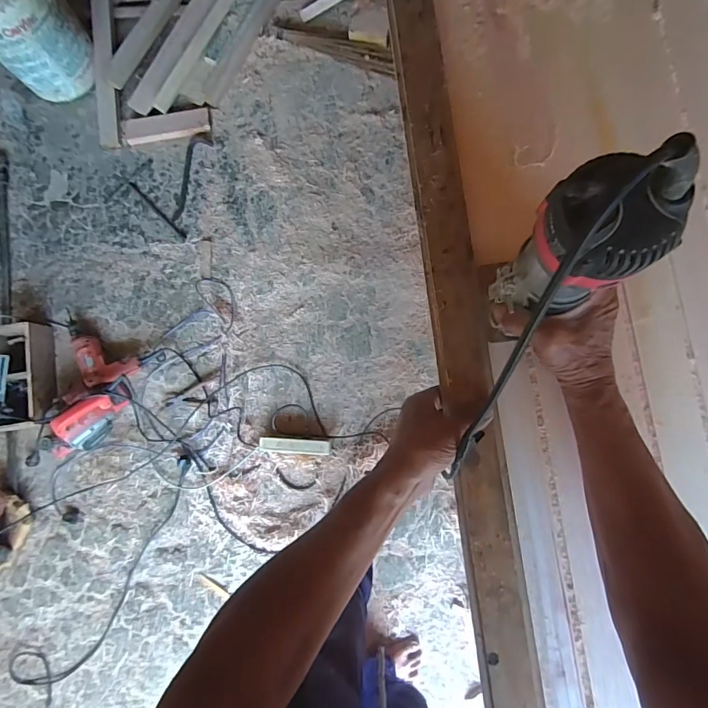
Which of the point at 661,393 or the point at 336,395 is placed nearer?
the point at 661,393

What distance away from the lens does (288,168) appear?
51.89 inches

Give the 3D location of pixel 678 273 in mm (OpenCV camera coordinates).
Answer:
(346, -86, 448)

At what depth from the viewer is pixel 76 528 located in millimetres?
1187

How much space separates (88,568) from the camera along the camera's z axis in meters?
1.165

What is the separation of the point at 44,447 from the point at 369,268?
3.543 ft

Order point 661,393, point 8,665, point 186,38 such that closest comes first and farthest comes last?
point 661,393 < point 8,665 < point 186,38

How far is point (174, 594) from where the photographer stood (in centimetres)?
115.3

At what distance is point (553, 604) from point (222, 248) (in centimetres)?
121.3

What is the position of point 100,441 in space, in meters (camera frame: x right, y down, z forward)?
(-0.744, 0.256, 1.196)

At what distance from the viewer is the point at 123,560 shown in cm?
116.6

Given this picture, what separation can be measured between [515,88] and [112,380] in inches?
47.74

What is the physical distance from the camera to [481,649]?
0.405 metres

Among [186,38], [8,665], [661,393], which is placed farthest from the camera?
[186,38]

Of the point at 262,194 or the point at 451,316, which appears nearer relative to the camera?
the point at 451,316

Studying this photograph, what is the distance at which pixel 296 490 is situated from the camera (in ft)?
3.886

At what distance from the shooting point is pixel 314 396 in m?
1.215

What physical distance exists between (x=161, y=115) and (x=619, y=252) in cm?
152.1

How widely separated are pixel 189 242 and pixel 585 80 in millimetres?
1134

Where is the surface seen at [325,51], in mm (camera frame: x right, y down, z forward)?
(-96, -992, 1360)

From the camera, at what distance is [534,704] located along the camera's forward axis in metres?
0.391

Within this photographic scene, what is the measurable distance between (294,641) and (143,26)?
1.793 m

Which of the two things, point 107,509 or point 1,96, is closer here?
point 107,509
